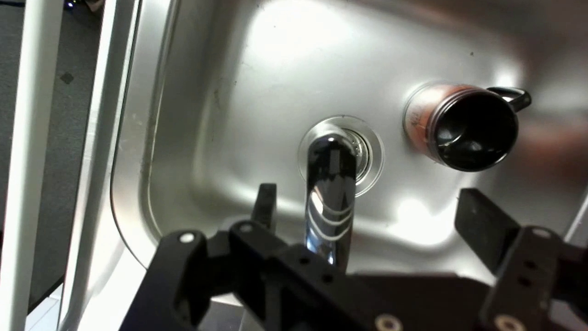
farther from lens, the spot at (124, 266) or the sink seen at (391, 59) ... The sink seen at (391, 59).
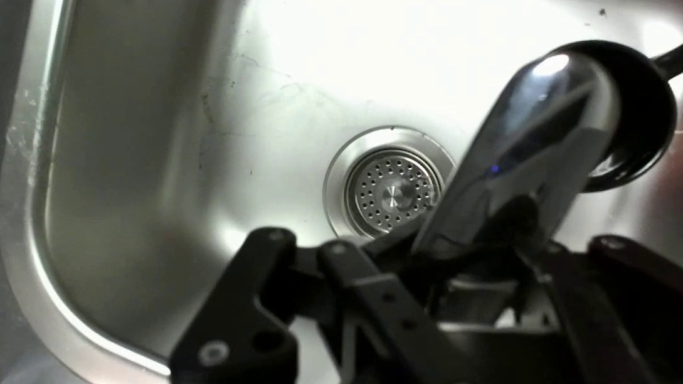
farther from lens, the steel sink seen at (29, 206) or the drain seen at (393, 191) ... The drain.
